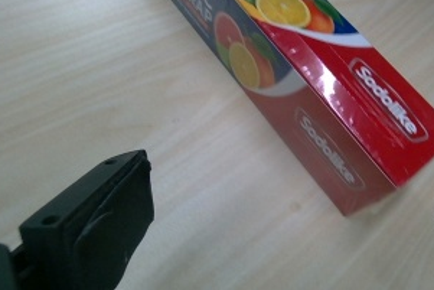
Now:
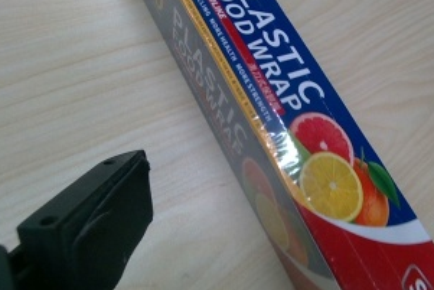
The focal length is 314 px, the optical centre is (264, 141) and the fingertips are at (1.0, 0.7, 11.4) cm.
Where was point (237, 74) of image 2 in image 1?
out of view
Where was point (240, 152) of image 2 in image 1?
[210, 17]
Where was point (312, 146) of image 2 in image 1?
out of view
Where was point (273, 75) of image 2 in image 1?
out of view
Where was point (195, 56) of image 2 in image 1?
out of view
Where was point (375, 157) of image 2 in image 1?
out of view
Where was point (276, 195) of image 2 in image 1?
[241, 29]
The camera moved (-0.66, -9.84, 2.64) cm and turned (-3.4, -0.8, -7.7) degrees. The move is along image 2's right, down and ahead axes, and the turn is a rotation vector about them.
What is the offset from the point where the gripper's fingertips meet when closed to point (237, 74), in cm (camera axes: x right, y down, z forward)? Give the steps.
In image 1: out of view, so can't triangulate
Depth: about 14.6 cm
Right of the camera = (x - centre x) * depth / focal length = (237 - 264) * 14.6 / 314 = -1.3 cm
Down from the camera = (y - centre y) * depth / focal length = (74 - 141) * 14.6 / 314 = -3.1 cm
From the fingertips = (right, down, depth) - fingertips = (-1.3, -3.1, 14.6) - (1.0, 0.7, 11.4) = (-2.3, -3.8, 3.2) cm
Is that point where the fingertips would close? no
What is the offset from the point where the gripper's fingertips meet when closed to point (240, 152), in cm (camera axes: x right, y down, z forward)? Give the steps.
In image 1: (210, 17)
Lens distortion: small
Corrected for the turn = (210, 17) rotated by (3.4, 0.8, 7.7) degrees = (232, -11)
Disparity in y = -11 - 152 = -163 px
Pixels from centre = -11 - 141 = -152 px
Depth = (focal length * move down - pixels from centre * move ahead) / disparity = (314 * (-9.84) - (-152) * 2.64) / (-163) = (-3089.76 - (-401.28)) / (-163) = -2688.48 / (-163) = 16.5 cm
Right of the camera = (x - centre x) * depth / focal length = (240 - 264) * 16.5 / 314 = -1.3 cm
Down from the camera = (y - centre y) * depth / focal length = (152 - 141) * 16.5 / 314 = 0.6 cm
From the fingertips = (right, down, depth) - fingertips = (-1.3, 0.6, 16.5) - (1.0, 0.7, 11.4) = (-2.3, -0.1, 5.1) cm
Is that point where the fingertips would close? no
